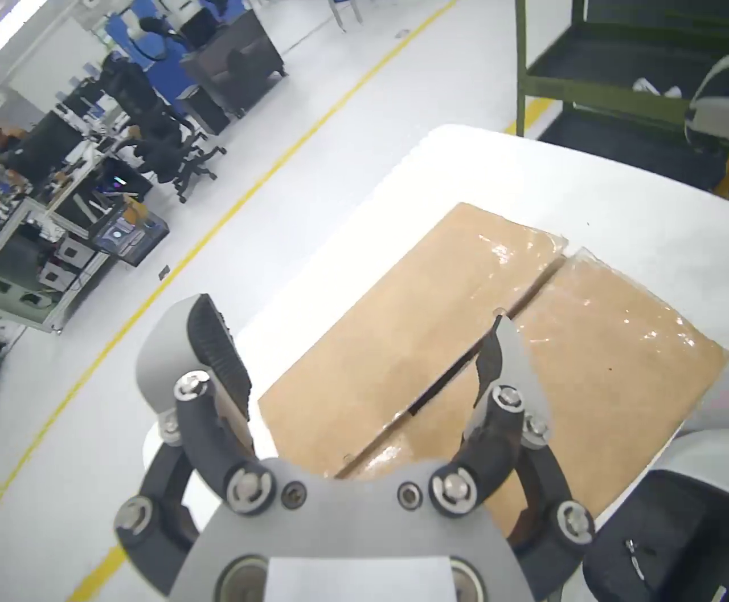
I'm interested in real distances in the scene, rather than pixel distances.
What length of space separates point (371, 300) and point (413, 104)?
6.819ft

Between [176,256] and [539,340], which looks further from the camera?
[176,256]

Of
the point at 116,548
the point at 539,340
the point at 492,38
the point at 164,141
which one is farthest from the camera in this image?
the point at 164,141

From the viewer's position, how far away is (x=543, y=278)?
22.1cm

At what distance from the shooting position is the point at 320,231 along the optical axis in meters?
1.604

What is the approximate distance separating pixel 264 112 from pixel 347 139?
1.564 metres

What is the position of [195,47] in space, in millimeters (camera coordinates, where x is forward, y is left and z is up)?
(2726, 1733, 2793)

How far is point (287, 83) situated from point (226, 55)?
67.0 cm

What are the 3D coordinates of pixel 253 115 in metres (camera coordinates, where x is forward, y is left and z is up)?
(2.938, 1.121, 2.100)

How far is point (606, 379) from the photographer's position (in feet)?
0.574

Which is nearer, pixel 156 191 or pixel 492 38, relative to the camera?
pixel 492 38

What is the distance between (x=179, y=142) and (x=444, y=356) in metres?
3.218

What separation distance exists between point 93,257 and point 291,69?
303.4 cm

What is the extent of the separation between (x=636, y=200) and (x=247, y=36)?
391.2cm

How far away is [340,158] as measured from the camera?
72.99 inches

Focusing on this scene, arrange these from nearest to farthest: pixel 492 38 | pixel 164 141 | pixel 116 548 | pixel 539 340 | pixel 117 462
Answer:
pixel 539 340 < pixel 116 548 < pixel 117 462 < pixel 492 38 < pixel 164 141

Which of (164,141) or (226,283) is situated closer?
(226,283)

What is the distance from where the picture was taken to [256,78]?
2975 millimetres

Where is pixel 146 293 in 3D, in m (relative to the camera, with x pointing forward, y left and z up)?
(2.159, 1.695, 0.093)

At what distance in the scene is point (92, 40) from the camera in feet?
10.922

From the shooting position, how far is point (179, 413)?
0.071m

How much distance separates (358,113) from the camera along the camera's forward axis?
203.9cm

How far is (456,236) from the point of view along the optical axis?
271 mm
